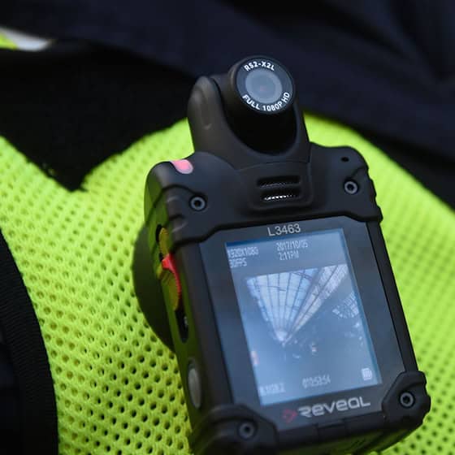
From where the picture was taken, the camera lens ring is about 389 millimeters away.
The red button at (171, 280) and the camera side button at (194, 385) are 31 millimeters apart.
The photo places the red button at (171, 280) at a depth of 381 millimeters.
The z-distance from the camera to the camera side button at (194, 385) is 369 millimeters.
The spot at (54, 86) lies at roughly 443 millimeters from the camera.
Looking through the camera, the spot at (207, 161) is about 388 millimeters away.
For the spot at (448, 376) versus the spot at (279, 302), closer to the camera is the spot at (279, 302).
